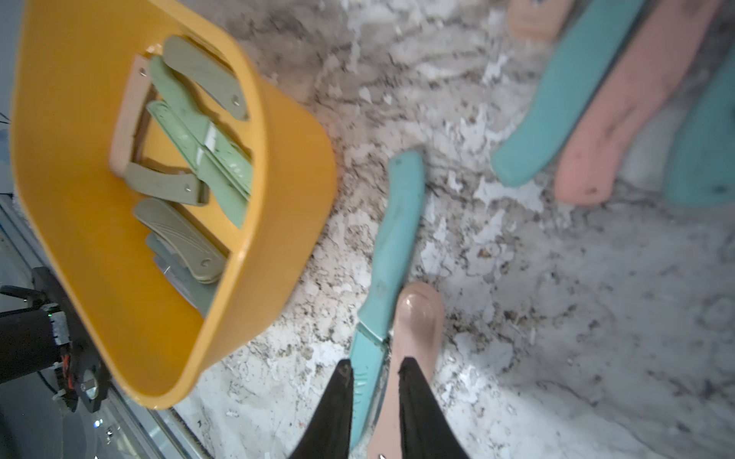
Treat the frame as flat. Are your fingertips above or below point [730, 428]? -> In the frame, the fingertips are above point [730, 428].
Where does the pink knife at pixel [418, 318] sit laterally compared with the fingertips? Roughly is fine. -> That's 2 cm right.
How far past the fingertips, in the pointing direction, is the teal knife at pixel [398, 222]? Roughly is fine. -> Still 5 cm.
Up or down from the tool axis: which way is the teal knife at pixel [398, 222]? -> It's up in the gripper's frame.
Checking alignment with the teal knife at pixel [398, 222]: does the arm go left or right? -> It's right for the teal knife at pixel [398, 222].
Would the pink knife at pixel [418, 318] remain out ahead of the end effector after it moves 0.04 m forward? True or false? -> false
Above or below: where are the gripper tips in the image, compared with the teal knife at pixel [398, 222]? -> In the image, the gripper tips are below the teal knife at pixel [398, 222].
